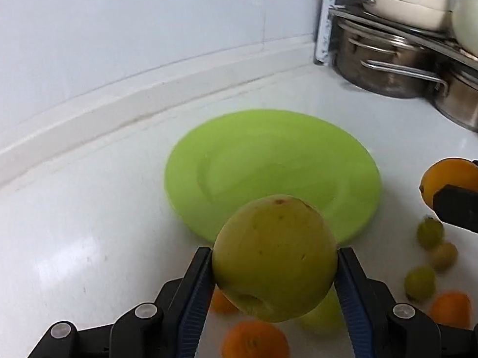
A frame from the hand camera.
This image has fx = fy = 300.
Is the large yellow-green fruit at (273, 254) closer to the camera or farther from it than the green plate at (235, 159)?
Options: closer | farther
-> closer
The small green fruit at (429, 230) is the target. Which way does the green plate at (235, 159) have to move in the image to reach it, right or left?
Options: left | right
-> right
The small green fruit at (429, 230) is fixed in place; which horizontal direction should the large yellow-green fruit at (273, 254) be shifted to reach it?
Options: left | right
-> right
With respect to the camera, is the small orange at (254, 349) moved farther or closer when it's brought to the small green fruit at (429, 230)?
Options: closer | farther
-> farther
